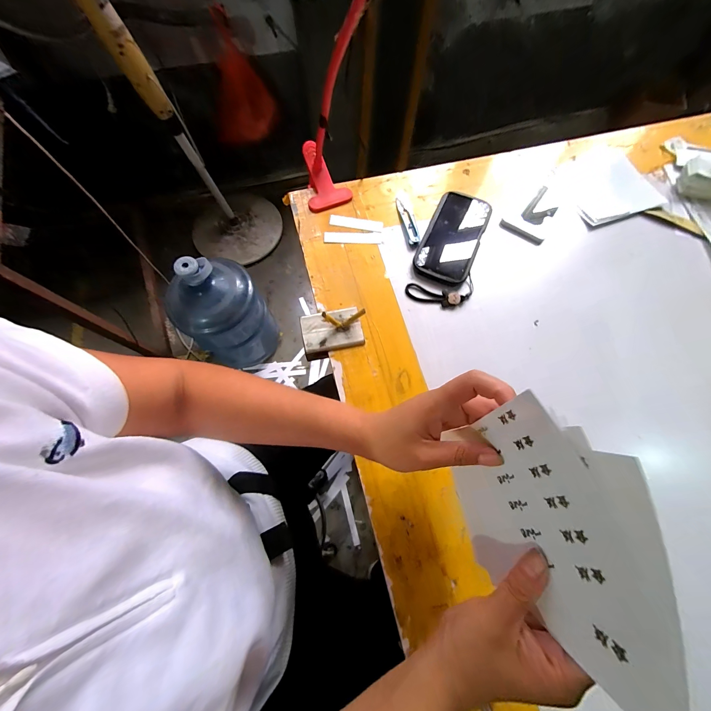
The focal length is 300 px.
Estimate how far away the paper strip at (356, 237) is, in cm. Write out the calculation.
Opposite edges: (323, 237), (382, 238)
True size ≈ 9.1 cm
Apparent size = √((382 - 323)² + (238 - 237)²) = 59 px
Distance = focal length · true size / apparent size = 300 · 9.1 / 59 = 46.3 cm
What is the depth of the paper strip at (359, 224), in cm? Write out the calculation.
Opposite edges: (329, 219), (383, 228)
True size ≈ 8.7 cm
Apparent size = √((383 - 329)² + (228 - 219)²) = 55 px
Distance = focal length · true size / apparent size = 300 · 8.7 / 55 = 47.5 cm
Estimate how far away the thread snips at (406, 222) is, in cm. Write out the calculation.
Opposite edges: (398, 197), (413, 247)
True size ≈ 8.4 cm
Apparent size = √((413 - 398)² + (247 - 197)²) = 52 px
Distance = focal length · true size / apparent size = 300 · 8.4 / 52 = 48.5 cm
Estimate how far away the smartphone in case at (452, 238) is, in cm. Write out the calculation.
Opposite edges: (468, 195), (436, 282)
True size ≈ 14.2 cm
Apparent size = √((468 - 436)² + (282 - 195)²) = 93 px
Distance = focal length · true size / apparent size = 300 · 14.2 / 93 = 45.8 cm
